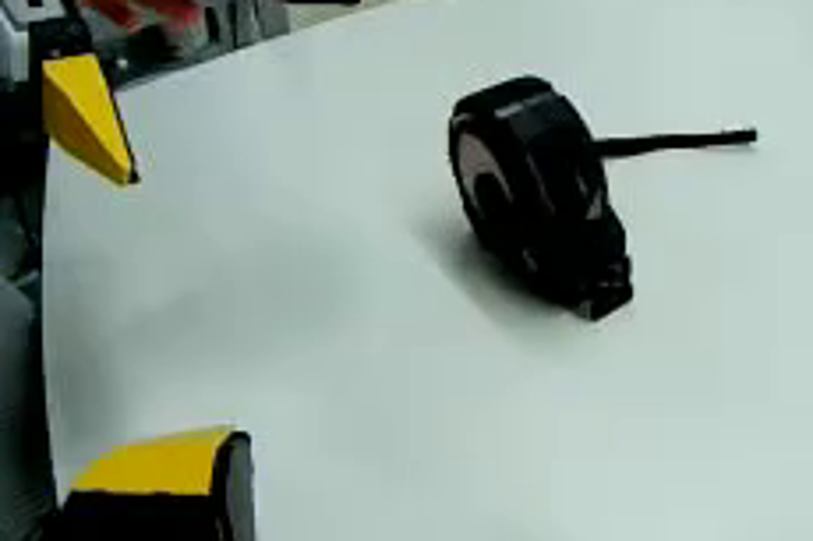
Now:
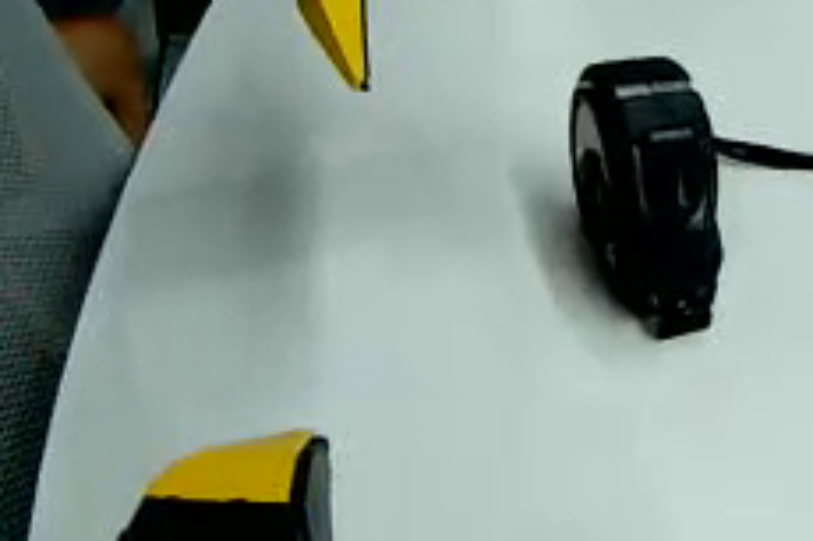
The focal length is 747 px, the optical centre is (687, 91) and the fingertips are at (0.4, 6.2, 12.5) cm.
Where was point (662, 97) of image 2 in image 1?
[537, 108]
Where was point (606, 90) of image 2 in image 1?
[486, 116]
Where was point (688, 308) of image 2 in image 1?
[611, 285]
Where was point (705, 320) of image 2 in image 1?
[628, 292]
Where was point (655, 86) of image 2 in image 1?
[527, 101]
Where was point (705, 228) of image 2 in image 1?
[602, 214]
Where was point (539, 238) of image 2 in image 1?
[449, 265]
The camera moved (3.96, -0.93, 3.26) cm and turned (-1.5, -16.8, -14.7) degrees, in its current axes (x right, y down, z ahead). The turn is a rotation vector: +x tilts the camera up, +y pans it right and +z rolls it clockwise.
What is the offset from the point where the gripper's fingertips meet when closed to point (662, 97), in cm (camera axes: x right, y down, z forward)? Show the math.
In image 1: (537, 108)
Lens distortion: small
Corrected for the turn = (537, 108) rotated by (1.5, 16.8, 14.7) degrees = (759, 78)
Parallax in x = 759 - 662 = 97 px
Pixels from centre = 759 - 687 = 72 px
Depth = (focal length * move right - pixels from centre * move ahead) / parallax = (747 * 3.96 - 72 * 3.26) / 97 = (2958.12 - 234.72) / 97 = 2723.4 / 97 = 28.1 cm
Right of the camera = (x - centre x) * depth / focal length = (662 - 687) * 28.1 / 747 = -0.9 cm
Down from the camera = (y - centre y) * depth / focal length = (97 - 91) * 28.1 / 747 = 0.2 cm
Offset = (right, down, depth) - fingertips = (-0.9, 0.2, 28.1) - (0.4, 6.2, 12.5) = (-1.3, -6.0, 15.6) cm
Between the fingers? no
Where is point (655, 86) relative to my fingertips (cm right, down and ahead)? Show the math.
In image 1: (527, 101)
Lens distortion: small
Corrected for the turn = (527, 101) rotated by (1.5, 16.8, 14.7) degrees = (751, 69)
Parallax in x = 751 - 655 = 96 px
Pixels from centre = 751 - 687 = 64 px
Depth = (focal length * move right - pixels from centre * move ahead) / parallax = (747 * 3.96 - 64 * 3.26) / 96 = (2958.12 - 208.64) / 96 = 2749.48 / 96 = 28.6 cm
Right of the camera = (x - centre x) * depth / focal length = (655 - 687) * 28.6 / 747 = -1.2 cm
Down from the camera = (y - centre y) * depth / focal length = (86 - 91) * 28.6 / 747 = -0.2 cm
Offset = (right, down, depth) - fingertips = (-1.2, -0.2, 28.6) - (0.4, 6.2, 12.5) = (-1.6, -6.4, 16.1) cm
Between the fingers? no
